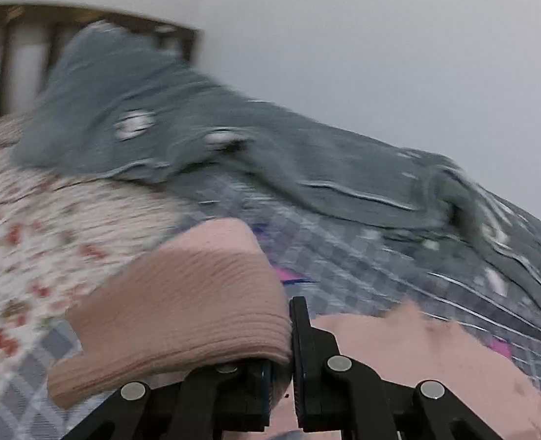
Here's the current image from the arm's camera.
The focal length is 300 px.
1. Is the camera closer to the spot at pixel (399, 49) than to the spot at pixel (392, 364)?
no
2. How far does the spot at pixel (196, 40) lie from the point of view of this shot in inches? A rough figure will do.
36 inches
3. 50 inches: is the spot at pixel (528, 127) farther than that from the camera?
no
